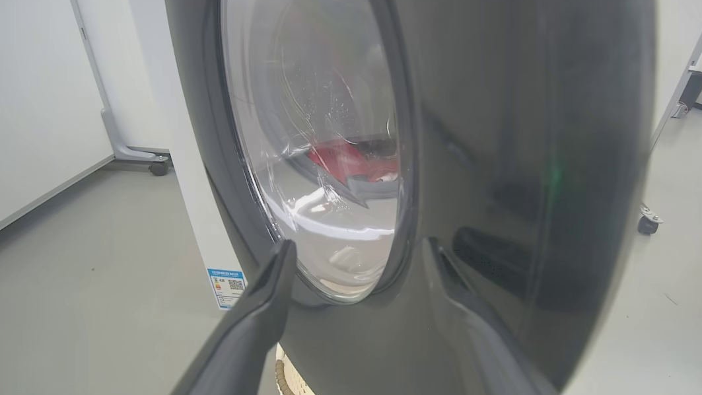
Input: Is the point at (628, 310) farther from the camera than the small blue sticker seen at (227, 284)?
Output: yes
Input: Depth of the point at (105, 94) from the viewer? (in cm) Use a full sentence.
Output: Looking through the camera, the point at (105, 94) is about 102 cm away.
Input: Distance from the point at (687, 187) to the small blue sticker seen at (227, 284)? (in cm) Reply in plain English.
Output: Straight-line distance, the small blue sticker seen at (227, 284) to the point at (687, 187): 171 cm.
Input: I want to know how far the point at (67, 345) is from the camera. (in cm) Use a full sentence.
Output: From the viewpoint of this photo, the point at (67, 345) is 57 cm away.
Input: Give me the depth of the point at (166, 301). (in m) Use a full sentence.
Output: The range from the camera to the point at (166, 301) is 0.67 m.
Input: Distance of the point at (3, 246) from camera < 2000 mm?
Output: yes
